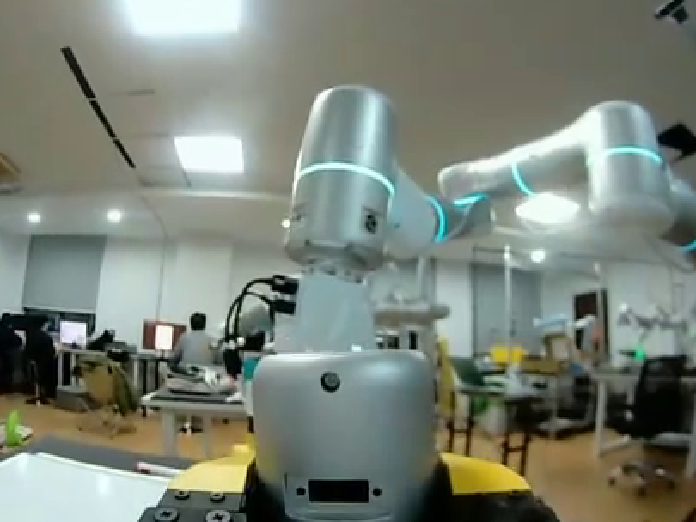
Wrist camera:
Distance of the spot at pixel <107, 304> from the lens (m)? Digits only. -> 4.203
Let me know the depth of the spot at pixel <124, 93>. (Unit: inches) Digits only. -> 81.6
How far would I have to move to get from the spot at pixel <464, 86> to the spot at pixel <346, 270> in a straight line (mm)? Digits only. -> 2309
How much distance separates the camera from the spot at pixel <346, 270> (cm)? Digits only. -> 31.9
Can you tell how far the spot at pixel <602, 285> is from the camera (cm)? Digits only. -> 437.8
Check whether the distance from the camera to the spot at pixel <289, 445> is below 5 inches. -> Yes
